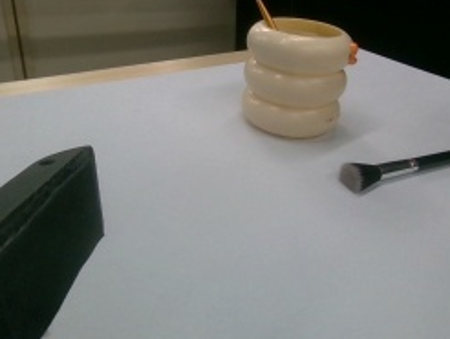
Suppose a robot must pull the holder at pixel (295, 79), not push it, so it ends up further off-centre in the image. Which side of the holder at pixel (295, 79) should the gripper hold, left or right? right
If this picture were projected onto a translucent screen, which side would the makeup brush at pixel (399, 167) be on for someone watching from behind it: right or left? left
